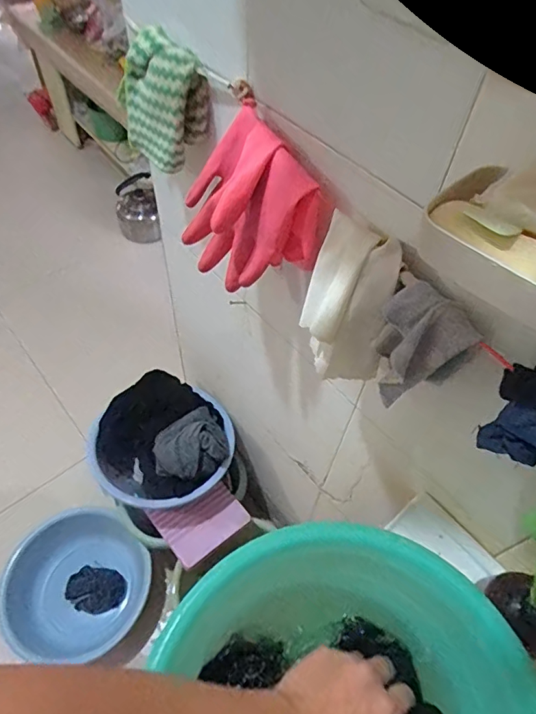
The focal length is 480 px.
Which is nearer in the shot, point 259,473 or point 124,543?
point 259,473

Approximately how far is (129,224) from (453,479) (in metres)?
1.55

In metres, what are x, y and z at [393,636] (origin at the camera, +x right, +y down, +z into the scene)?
(0.136, 0.303, 0.514)

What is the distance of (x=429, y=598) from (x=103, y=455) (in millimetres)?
779

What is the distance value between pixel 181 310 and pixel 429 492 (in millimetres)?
646

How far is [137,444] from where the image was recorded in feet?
3.53

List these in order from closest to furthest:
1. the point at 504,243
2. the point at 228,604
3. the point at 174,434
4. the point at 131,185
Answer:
the point at 504,243
the point at 228,604
the point at 174,434
the point at 131,185

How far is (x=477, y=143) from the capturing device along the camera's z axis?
34.2cm

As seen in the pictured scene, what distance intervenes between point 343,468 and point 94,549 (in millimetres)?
783

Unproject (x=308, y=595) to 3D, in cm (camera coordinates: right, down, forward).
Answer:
(4.4, 25.7, 51.1)

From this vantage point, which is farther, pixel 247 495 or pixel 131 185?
pixel 131 185

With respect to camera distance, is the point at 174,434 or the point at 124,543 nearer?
the point at 174,434

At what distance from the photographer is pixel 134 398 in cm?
109.6

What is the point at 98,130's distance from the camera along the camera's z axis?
2161 mm

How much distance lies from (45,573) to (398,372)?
1.14 m

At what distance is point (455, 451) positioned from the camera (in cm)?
58.5

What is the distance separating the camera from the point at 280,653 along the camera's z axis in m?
0.48

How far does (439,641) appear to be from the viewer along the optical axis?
491 millimetres

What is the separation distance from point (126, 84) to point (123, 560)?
110.3cm

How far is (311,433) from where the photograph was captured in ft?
2.71

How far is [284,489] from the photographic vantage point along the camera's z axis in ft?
3.47

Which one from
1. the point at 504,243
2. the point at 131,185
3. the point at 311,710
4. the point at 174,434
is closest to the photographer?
the point at 504,243

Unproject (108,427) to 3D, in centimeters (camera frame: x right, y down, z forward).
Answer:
(-36.0, 16.0, 107.0)
